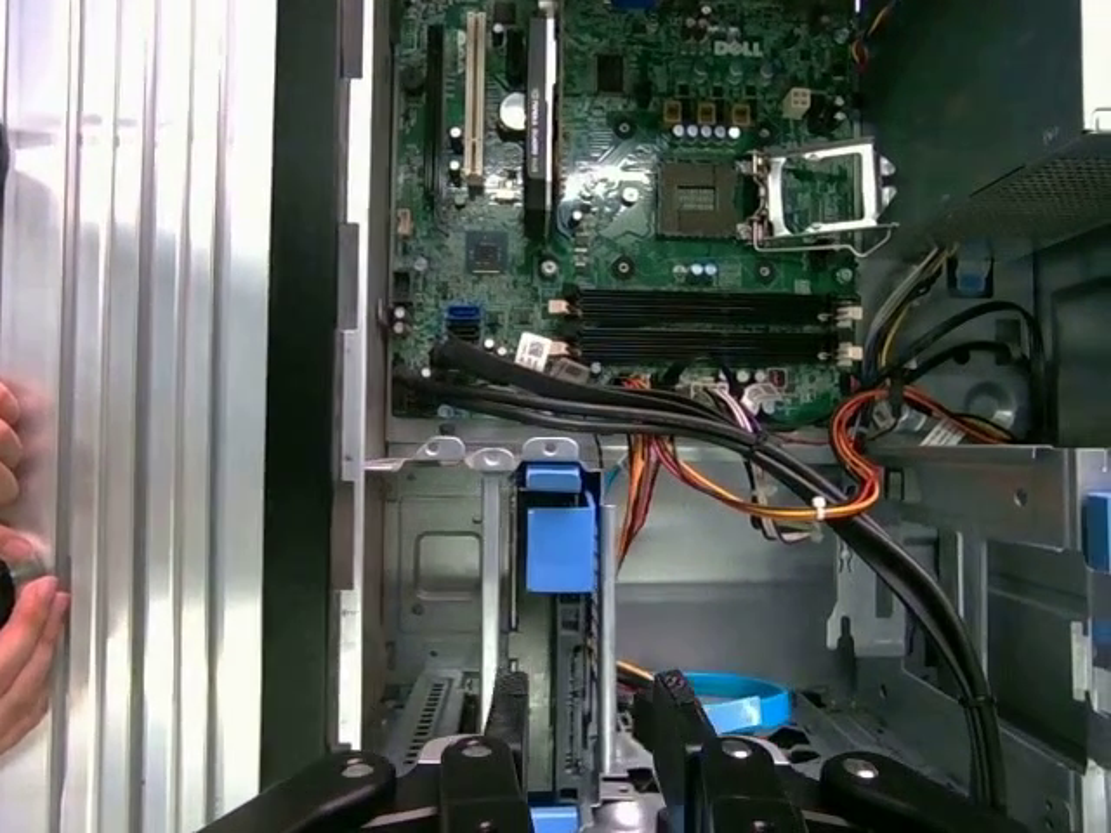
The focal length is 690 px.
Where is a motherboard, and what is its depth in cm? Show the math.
Pixel: (584, 207)
Endpoints: (394, 200), (859, 211)
Size in pixels = sqrt((859 - 394)^2 + (211 - 200)^2) = 465 px
Physical size: about 24.1 cm
Depth = focal length * physical size / size in pixels = 690 * 24.1 / 465 = 35.8 cm
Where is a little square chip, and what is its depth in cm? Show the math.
Pixel: (696, 191)
Endpoints: (657, 200), (733, 200)
Size in pixels = 733 - 657 = 76 px
Physical size: about 4.1 cm
Depth = focal length * physical size / size in pixels = 690 * 4.1 / 76 = 37.2 cm
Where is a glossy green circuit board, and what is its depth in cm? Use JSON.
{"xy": [669, 85], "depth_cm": 36.3}
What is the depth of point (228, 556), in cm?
36.1
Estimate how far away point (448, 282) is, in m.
0.353
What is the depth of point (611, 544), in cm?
22.4
